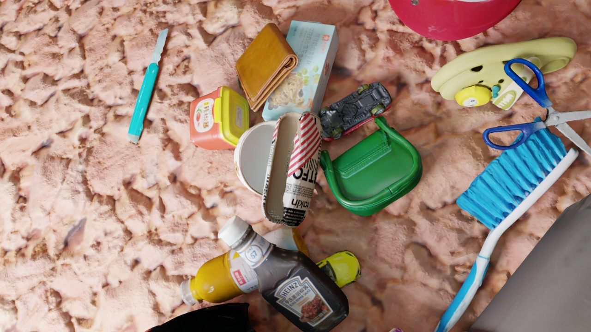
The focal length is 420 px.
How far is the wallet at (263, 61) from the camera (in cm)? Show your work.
Endpoints: (273, 23), (254, 111)
Real span ~ 14.1 cm
Span in the image = sqrt((273 - 254)**2 + (111 - 23)**2) = 90 px
Distance = focal length * real span / span in the image = 420 * 14.1 / 90 = 65.8 cm
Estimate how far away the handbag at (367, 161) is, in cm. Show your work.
Endpoints: (332, 193), (411, 143)
Real span ~ 13.3 cm
Span in the image = sqrt((411 - 332)**2 + (193 - 143)**2) = 93 px
Distance = focal length * real span / span in the image = 420 * 13.3 / 93 = 60.1 cm
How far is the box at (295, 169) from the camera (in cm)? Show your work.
Endpoints: (304, 112), (283, 224)
Real span ~ 16.4 cm
Span in the image = sqrt((304 - 283)**2 + (224 - 112)**2) = 114 px
Distance = focal length * real span / span in the image = 420 * 16.4 / 114 = 60.4 cm
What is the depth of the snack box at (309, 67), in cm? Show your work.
Endpoints: (305, 21), (276, 120)
Real span ~ 16.3 cm
Span in the image = sqrt((305 - 276)**2 + (120 - 21)**2) = 103 px
Distance = focal length * real span / span in the image = 420 * 16.3 / 103 = 66.5 cm
